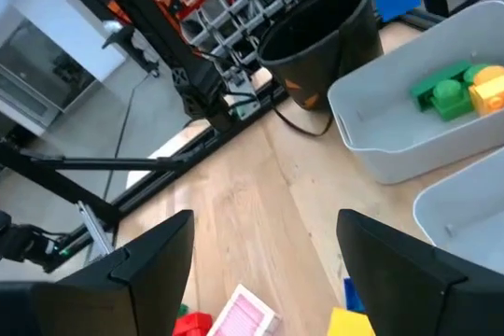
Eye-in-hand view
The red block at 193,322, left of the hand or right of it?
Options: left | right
left
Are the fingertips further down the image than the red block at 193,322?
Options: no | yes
no
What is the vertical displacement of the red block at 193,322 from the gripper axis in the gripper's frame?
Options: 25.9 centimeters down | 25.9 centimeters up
25.9 centimeters down
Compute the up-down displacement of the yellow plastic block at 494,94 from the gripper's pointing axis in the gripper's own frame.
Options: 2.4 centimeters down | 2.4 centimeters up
2.4 centimeters up
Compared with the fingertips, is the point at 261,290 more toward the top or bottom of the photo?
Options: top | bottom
bottom
